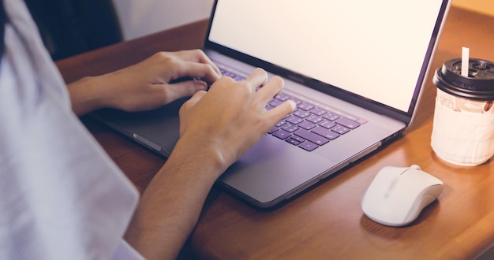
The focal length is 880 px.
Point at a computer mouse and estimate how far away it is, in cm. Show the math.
Pixel: (399, 195)
Opposite edges: (363, 209), (439, 180)
Span in the image = √((439 - 363)² + (209 - 180)²) = 81 px
True span ≈ 9.5 cm
Depth = focal length × true span / span in the image = 880 × 9.5 / 81 = 103.2 cm
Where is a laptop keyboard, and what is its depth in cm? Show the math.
Pixel: (307, 121)
Opposite edges: (220, 69), (343, 134)
Span in the image = √((343 - 220)² + (134 - 69)²) = 139 px
True span ≈ 18.7 cm
Depth = focal length × true span / span in the image = 880 × 18.7 / 139 = 118.4 cm
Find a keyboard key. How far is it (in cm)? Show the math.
Pixel: (311, 136)
Opposite edges: (295, 131), (327, 142)
Span in the image = √((327 - 295)² + (142 - 131)²) = 34 px
True span ≈ 4.4 cm
Depth = focal length × true span / span in the image = 880 × 4.4 / 34 = 113.9 cm
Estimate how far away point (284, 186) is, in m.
1.055
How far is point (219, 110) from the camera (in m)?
1.110
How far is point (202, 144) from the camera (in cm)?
107.0
